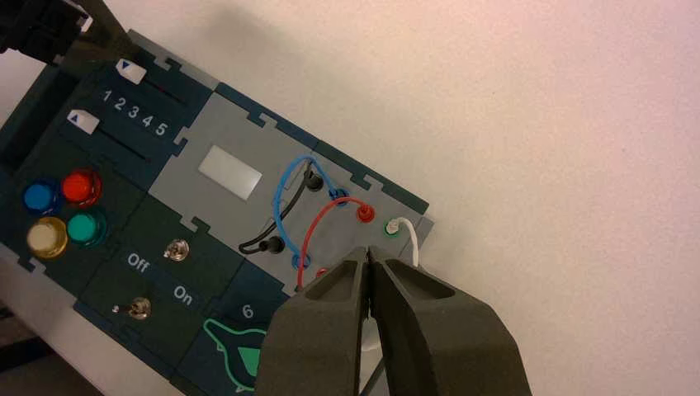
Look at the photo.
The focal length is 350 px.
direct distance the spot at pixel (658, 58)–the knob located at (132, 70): 504 millimetres
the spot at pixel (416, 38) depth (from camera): 377 millimetres
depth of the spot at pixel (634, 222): 336 millimetres
